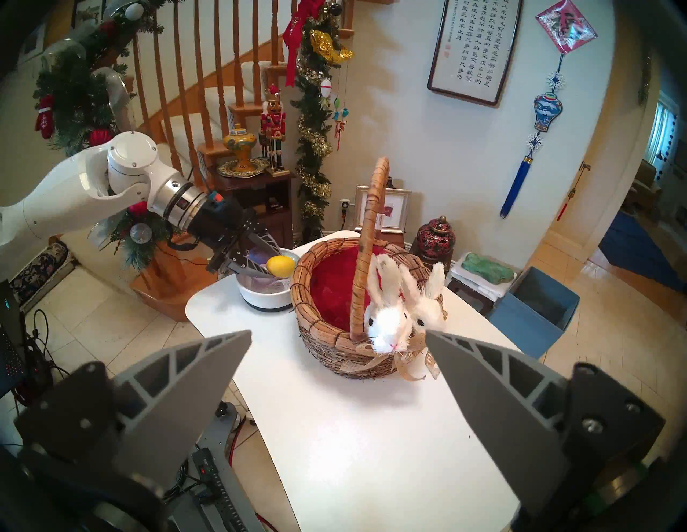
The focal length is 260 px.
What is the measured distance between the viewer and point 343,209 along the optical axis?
173.8cm

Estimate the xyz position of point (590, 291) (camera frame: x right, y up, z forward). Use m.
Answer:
(2.084, -0.232, 1.821)

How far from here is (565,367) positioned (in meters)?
1.279

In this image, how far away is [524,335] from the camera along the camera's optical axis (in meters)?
1.225

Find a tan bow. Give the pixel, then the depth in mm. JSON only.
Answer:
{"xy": [403, 367], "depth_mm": 323}

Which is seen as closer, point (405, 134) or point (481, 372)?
point (481, 372)

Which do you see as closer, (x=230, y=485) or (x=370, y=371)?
(x=370, y=371)

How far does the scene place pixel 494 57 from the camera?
3.284 ft

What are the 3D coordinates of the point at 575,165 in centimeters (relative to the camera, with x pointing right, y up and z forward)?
(110.2, 45.7, 101.9)

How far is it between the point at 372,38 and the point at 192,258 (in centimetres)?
150.7

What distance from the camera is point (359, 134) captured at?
57.73 inches

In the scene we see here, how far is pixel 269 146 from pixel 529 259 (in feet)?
4.952

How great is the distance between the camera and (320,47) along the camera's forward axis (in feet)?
3.001

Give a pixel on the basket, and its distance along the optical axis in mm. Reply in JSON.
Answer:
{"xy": [346, 334], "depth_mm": 315}

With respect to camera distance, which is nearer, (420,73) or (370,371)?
(370,371)

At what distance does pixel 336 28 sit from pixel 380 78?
377mm

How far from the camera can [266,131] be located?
108.8 centimetres

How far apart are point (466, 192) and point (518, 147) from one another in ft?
1.166

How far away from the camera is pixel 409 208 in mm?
1650
